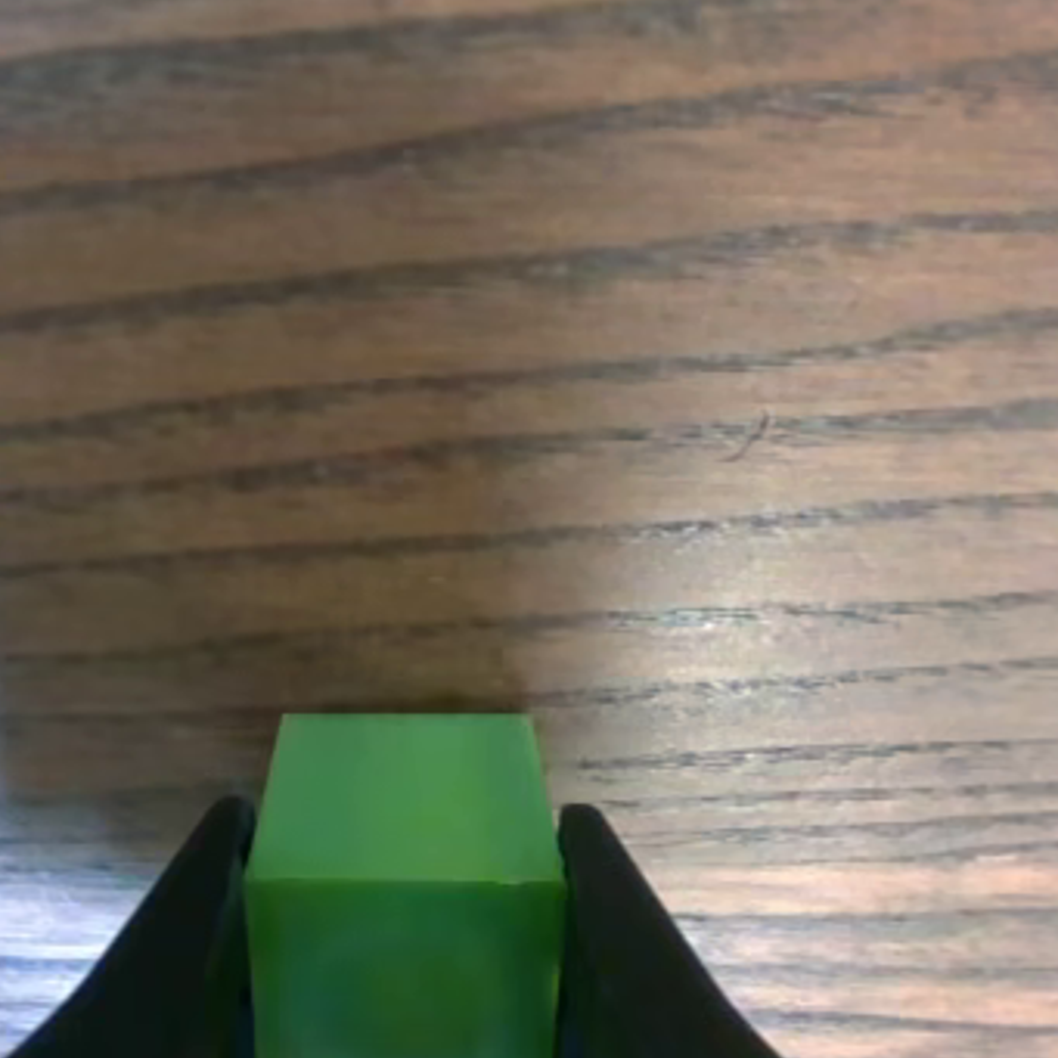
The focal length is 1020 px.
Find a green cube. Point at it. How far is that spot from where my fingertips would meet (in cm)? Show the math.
Where the fingertips would meet: pixel (401, 862), depth ≈ 9.9 cm
Green cube: pixel (407, 895), depth ≈ 8.0 cm
Ahead = object depth - fingertip depth = 8.0 - 9.9 = -1.9 cm
Right of the fingertips ≈ 0.0 cm
Down from the fingertips ≈ -0.3 cm
Total distance = √(ahead² + right² + down²) = √((-1.9)² + 0.0² + (-0.3)²) = 1.9 cm
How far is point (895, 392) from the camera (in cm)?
10.1
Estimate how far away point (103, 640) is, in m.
0.107
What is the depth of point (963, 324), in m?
0.099
